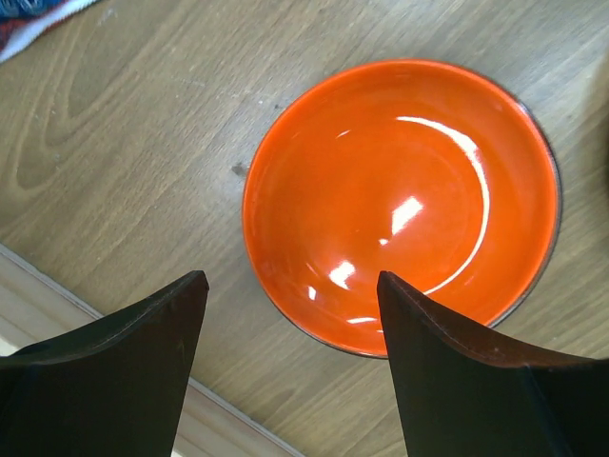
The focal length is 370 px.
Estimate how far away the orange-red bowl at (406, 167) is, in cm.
17.4
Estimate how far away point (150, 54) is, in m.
0.191
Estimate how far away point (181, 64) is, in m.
0.191
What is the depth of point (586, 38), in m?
0.173
